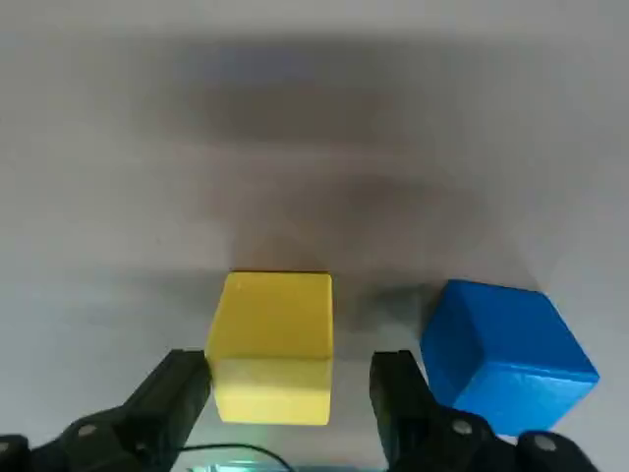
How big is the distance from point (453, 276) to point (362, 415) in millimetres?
123

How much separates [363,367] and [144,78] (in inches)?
7.04

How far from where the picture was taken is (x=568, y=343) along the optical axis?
156mm

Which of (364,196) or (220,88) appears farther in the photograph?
(364,196)

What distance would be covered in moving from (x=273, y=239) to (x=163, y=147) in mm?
58

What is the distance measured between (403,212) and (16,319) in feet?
0.681

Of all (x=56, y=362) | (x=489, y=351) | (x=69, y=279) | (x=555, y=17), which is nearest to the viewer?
(x=555, y=17)

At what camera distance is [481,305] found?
16.7 centimetres

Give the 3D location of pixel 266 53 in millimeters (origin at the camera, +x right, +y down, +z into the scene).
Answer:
(-17, -62, 126)

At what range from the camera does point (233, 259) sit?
17.6 cm

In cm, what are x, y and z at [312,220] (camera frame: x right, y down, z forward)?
(-0.2, -0.8, 16.4)

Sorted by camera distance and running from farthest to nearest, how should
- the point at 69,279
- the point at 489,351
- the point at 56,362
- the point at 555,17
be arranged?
the point at 56,362 > the point at 69,279 > the point at 489,351 > the point at 555,17

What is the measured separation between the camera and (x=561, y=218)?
161 millimetres

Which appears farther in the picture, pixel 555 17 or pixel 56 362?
pixel 56 362

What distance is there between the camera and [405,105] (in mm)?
136

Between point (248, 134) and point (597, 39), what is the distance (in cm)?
12.1

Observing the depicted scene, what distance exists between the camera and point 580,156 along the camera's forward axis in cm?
14.5

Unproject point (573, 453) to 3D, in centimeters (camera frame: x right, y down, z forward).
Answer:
(5.6, 4.7, 8.2)

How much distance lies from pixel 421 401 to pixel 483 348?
0.054m

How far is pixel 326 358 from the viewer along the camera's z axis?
0.450ft

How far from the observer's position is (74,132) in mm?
142

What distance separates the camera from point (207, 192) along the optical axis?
156 mm

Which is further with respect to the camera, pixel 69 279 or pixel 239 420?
pixel 69 279
